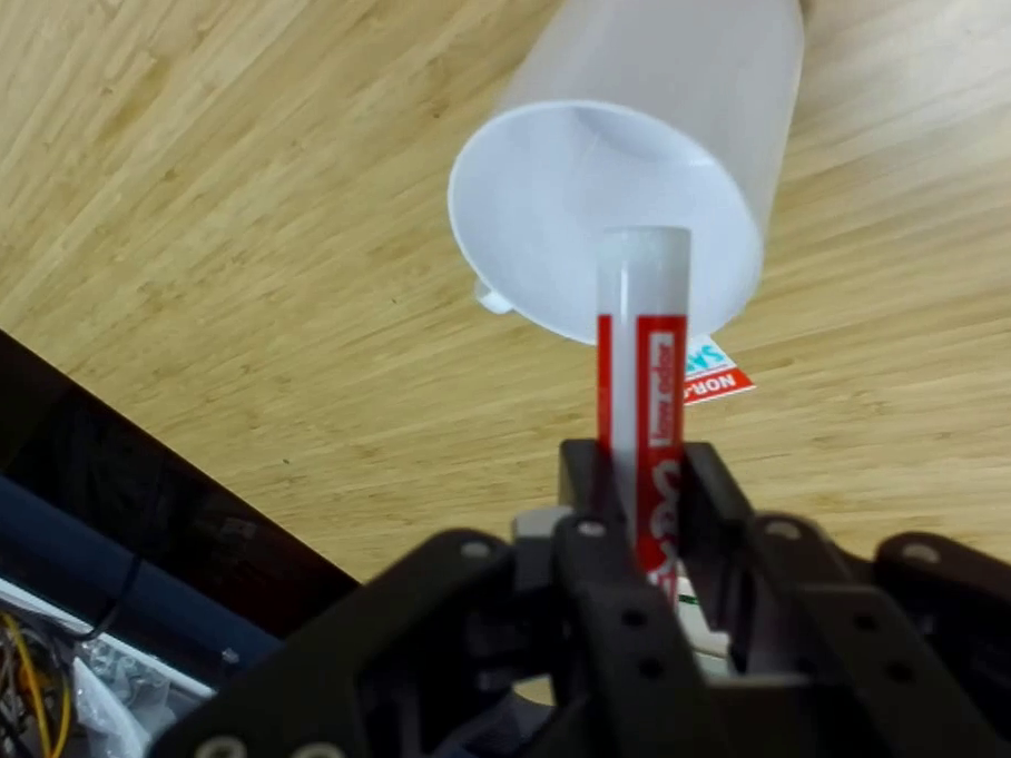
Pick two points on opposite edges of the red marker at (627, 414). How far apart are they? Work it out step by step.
True span ~ 1.6 cm
Opposite edges: (598, 414), (681, 414)
Span in the image = 681 - 598 = 83 px
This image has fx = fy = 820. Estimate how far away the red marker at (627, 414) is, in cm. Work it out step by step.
Distance = focal length * true span / span in the image = 820 * 1.6 / 83 = 15.8 cm
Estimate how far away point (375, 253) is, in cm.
35.4
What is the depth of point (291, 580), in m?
1.254
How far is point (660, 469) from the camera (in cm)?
15.7
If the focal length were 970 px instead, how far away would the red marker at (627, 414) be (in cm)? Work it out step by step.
Distance = focal length * true span / span in the image = 970 * 1.6 / 83 = 18.7 cm
